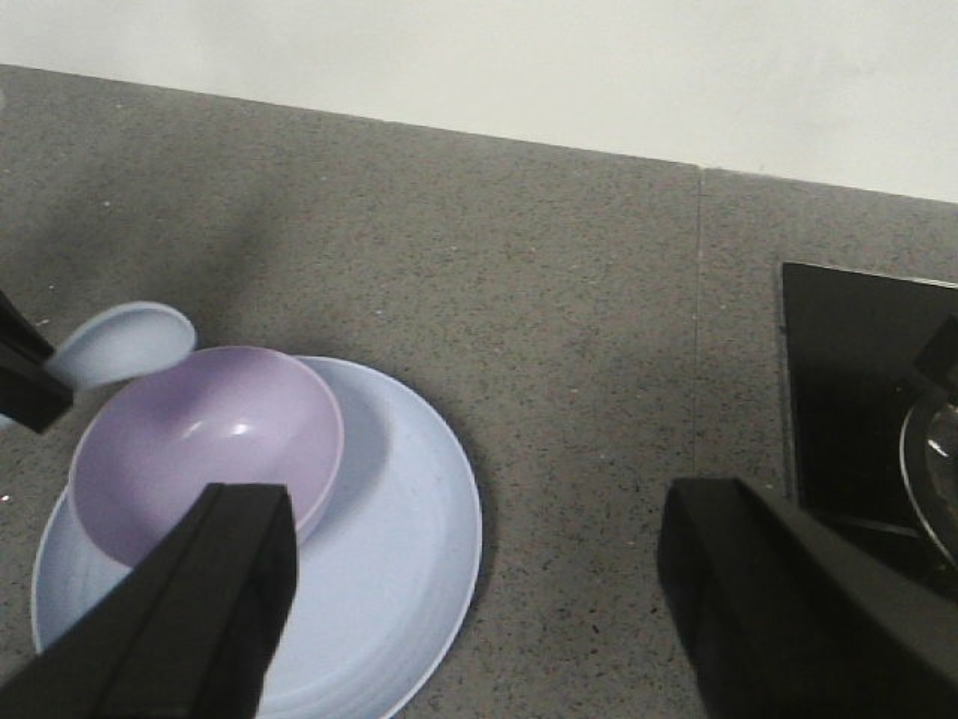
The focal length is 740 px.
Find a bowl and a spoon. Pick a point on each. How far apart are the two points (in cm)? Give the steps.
Bowl: pixel (237, 415), depth ≈ 43.2 cm
Spoon: pixel (138, 337), depth ≈ 34.7 cm
Offset in the image plane ≈ 4.9 cm
Depth offset = 43.2 - 34.7 = 8.5 cm
Total distance = √(offset in the image plane² + depth offset²) = √(4.9² + 8.5²) = 9.8 cm
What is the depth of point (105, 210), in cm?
57.0
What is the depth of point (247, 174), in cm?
60.0
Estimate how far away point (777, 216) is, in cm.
58.5
